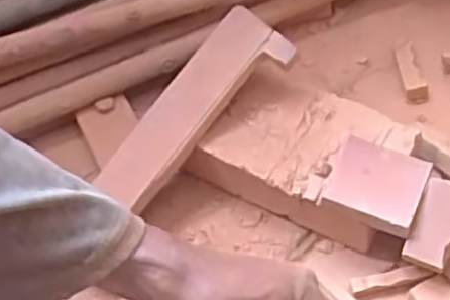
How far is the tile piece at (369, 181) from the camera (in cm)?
53.1
